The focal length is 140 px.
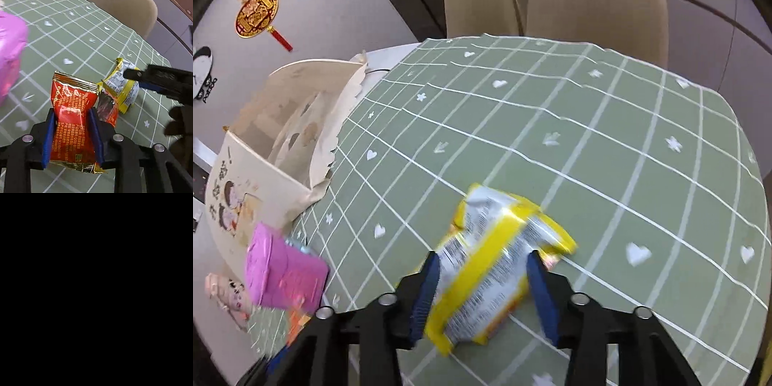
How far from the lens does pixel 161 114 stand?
11.33 inches

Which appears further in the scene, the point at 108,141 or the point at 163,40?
the point at 163,40

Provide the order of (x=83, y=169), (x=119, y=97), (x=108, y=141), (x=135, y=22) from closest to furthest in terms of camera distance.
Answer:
1. (x=108, y=141)
2. (x=83, y=169)
3. (x=119, y=97)
4. (x=135, y=22)

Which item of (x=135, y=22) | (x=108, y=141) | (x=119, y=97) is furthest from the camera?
(x=135, y=22)

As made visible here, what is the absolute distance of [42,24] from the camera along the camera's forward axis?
0.818 ft

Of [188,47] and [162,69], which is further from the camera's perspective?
[188,47]

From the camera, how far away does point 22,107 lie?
0.159m

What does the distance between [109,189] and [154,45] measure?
3.576ft

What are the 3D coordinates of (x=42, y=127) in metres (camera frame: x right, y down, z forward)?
(-0.036, 0.022, 0.089)

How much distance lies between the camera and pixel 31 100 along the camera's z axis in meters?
0.170

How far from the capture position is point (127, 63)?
0.286 meters

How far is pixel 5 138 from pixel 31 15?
26.6 centimetres

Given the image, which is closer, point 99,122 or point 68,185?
point 99,122

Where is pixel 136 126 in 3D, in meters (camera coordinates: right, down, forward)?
(0.071, 0.053, 0.238)

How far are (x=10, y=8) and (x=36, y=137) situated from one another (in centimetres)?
31.6

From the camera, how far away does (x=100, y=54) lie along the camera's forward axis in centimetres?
28.3

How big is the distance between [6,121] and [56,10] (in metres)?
0.300

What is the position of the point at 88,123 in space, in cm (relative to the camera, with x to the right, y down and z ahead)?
(-0.6, 2.3, 11.4)

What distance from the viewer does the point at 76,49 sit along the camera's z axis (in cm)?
25.8

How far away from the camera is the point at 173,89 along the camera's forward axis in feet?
0.484

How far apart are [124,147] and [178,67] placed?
1.188 metres

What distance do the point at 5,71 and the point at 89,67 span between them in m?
0.162

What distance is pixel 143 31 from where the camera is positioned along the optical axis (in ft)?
2.292
